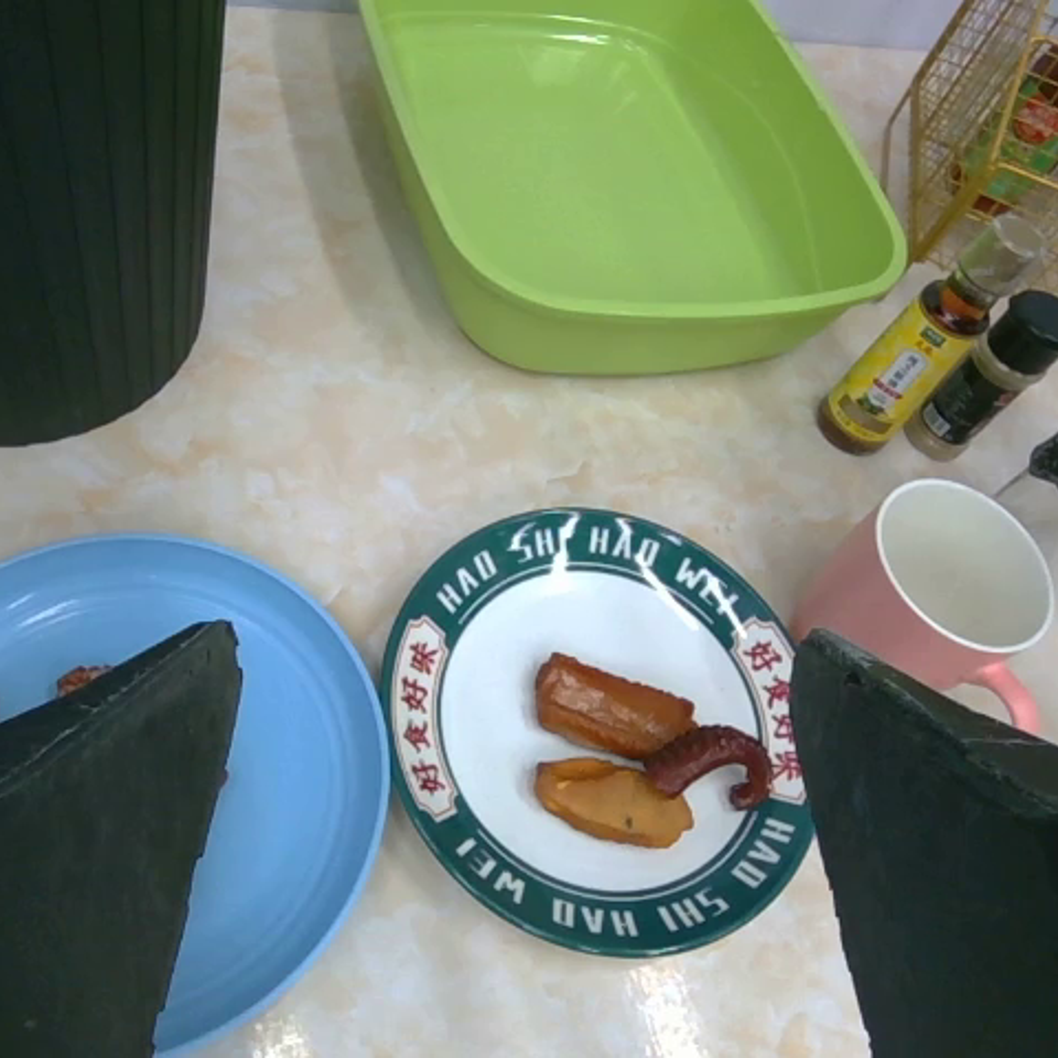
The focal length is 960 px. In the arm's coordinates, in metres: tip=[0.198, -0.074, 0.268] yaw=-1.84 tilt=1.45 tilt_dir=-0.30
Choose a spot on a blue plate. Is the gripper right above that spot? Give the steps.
Blue plate: at (82, 600)
Where the gripper would land: (357, 942)
Error right in the image ≈ -0.124 m
Error up in the image ≈ 0.123 m
Image right, in the arm's axes = (cos(yaw), sin(yaw)) = (cos(-1.84), sin(-1.84)) = (-0.266, -0.964)
Image up, in the arm's axes = (-sin(yaw), cos(yaw)) = (0.964, -0.266)
Move = error right × image right + error up × image up = -0.124 × (-0.266, -0.964) + 0.123 × (0.964, -0.266) = (0.152, 0.087) m
Target = tip + move = (0.198, -0.074) + (0.152, 0.087) = (0.350, 0.013) m
Distance to move = √(0.152² + 0.087²) = 0.175 m
Lined up (within 0.02 m)? 0.175 ≥ 0.02, so no
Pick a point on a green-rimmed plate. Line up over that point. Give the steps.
Green-rimmed plate: at (589, 585)
Where the gripper would land: (357, 942)
Error right in the image ≈ 0.097 m
Error up in the image ≈ 0.161 m
Image right, in the arm's axes = (cos(yaw), sin(yaw)) = (cos(-1.84), sin(-1.84)) = (-0.266, -0.964)
Image up, in the arm's axes = (-sin(yaw), cos(yaw)) = (0.964, -0.266)
Move = error right × image right + error up × image up = 0.097 × (-0.266, -0.964) + 0.161 × (0.964, -0.266) = (0.129, -0.136) m
Target = tip + move = (0.198, -0.074) + (0.129, -0.136) = (0.327, -0.210) m
Distance to move = √(0.129² + (-0.136)²) = 0.187 m
Lined up already (within 0.02 m)? 0.187 ≥ 0.02, so no
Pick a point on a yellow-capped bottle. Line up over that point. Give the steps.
Yellow-capped bottle: at (882, 391)
Where the gripper would land: (357, 942)
Error right in the image ≈ 0.255 m
Error up in the image ≈ 0.278 m
Image right, in the arm's axes = (cos(yaw), sin(yaw)) = (cos(-1.84), sin(-1.84)) = (-0.266, -0.964)
Image up, in the arm's axes = (-sin(yaw), cos(yaw)) = (0.964, -0.266)
Move = error right × image right + error up × image up = 0.255 × (-0.266, -0.964) + 0.278 × (0.964, -0.266) = (0.200, -0.320) m
Target = tip + move = (0.198, -0.074) + (0.200, -0.320) = (0.398, -0.394) m
Distance to move = √(0.200² + (-0.320)²) = 0.377 m
Lined up already (within 0.02 m)? 0.377 ≥ 0.02, so no
